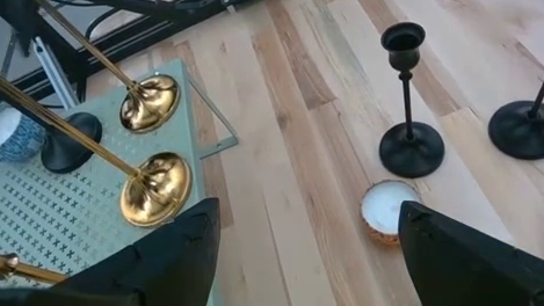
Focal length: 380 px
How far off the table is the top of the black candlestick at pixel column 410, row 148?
~6.5in

